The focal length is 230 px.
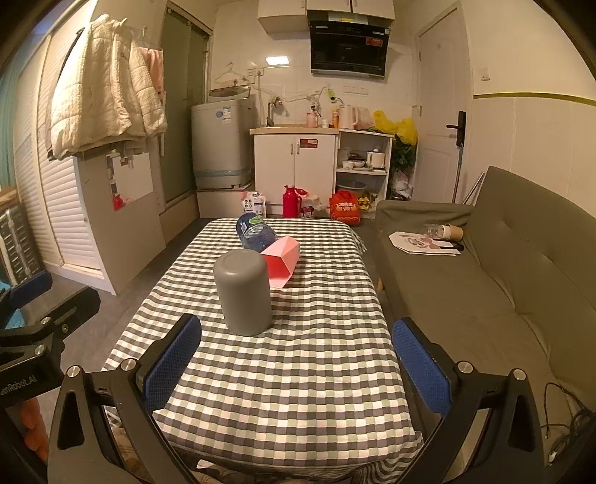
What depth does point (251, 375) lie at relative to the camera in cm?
23.8

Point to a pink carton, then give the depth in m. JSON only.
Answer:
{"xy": [281, 264], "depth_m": 0.393}

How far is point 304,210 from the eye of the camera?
5.933 ft

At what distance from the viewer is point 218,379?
228 mm

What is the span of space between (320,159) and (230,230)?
4.903ft

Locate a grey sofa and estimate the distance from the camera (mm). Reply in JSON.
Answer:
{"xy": [484, 283], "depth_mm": 699}

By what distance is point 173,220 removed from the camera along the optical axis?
168.2 centimetres

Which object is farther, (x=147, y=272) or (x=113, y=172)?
(x=147, y=272)

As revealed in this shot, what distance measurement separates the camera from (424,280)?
0.740 metres

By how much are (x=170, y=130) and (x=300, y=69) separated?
1.384 meters

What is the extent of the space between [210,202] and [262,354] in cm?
198.6

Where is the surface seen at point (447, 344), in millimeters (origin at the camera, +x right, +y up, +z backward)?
(407, -257, -486)

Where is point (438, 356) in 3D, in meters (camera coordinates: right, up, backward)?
(0.053, -0.040, -0.067)

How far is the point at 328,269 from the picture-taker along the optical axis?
1.429 ft

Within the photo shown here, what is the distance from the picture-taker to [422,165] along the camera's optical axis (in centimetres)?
179.5

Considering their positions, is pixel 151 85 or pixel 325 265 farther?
pixel 151 85

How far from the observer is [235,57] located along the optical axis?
172.0cm

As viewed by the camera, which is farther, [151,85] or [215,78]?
[215,78]

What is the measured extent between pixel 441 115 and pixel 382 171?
784 mm
